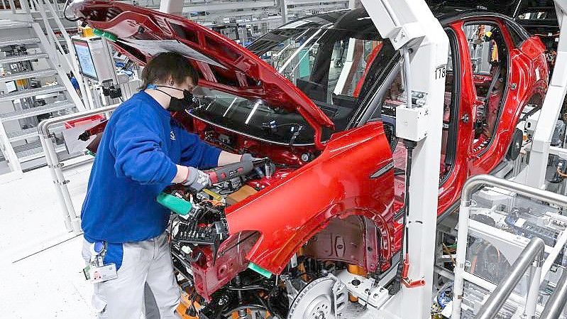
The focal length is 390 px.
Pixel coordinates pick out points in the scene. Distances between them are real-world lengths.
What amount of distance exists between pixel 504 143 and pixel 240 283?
2.53 meters

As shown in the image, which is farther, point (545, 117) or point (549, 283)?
point (545, 117)

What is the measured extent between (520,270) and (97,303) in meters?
2.06

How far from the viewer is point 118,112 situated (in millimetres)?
1905

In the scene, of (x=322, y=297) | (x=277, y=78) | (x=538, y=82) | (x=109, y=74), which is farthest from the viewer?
(x=109, y=74)

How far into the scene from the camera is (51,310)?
302 centimetres

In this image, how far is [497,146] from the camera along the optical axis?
10.7ft

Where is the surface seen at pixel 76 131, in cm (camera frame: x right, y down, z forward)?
(-216, -30, 413)

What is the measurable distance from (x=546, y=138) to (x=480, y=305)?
73.0 inches

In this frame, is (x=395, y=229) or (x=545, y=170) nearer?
(x=395, y=229)

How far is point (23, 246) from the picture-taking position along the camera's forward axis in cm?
393

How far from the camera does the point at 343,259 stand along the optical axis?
7.95 feet

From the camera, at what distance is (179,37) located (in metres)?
1.83

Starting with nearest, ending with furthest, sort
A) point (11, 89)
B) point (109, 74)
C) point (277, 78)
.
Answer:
1. point (277, 78)
2. point (109, 74)
3. point (11, 89)

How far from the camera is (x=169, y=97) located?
2.05 meters

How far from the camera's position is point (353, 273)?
2.60 meters

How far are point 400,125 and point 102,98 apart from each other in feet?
16.5

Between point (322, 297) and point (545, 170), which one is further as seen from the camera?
point (545, 170)

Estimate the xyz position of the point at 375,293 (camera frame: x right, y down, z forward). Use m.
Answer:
(0.53, 0.78, 2.29)

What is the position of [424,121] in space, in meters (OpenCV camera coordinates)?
(0.68, -0.18, 1.89)

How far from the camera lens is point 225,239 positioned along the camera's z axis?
1729mm

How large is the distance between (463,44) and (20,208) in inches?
199

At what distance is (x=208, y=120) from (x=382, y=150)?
3.75 ft
